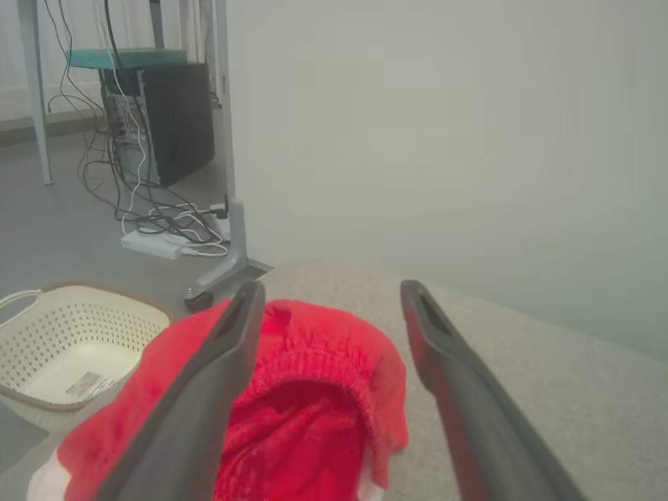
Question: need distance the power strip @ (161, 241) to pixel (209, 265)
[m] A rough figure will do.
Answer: Close to 0.21 m.

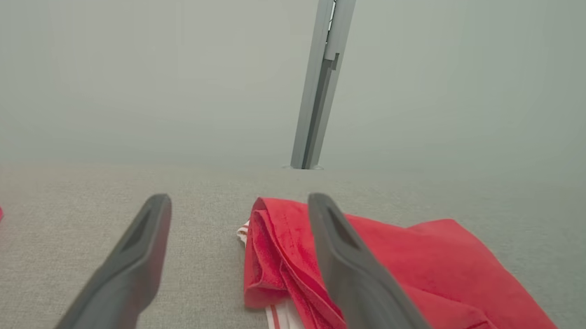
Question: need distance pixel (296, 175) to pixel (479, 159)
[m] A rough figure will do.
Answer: Close to 0.63 m.

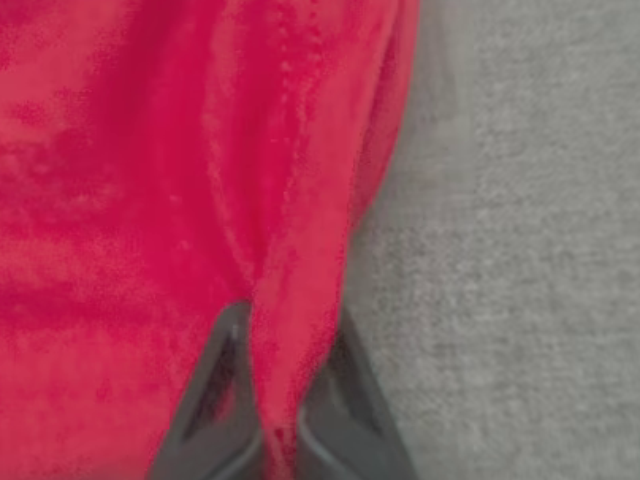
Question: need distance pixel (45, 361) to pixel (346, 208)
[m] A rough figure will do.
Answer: Close to 0.04 m.

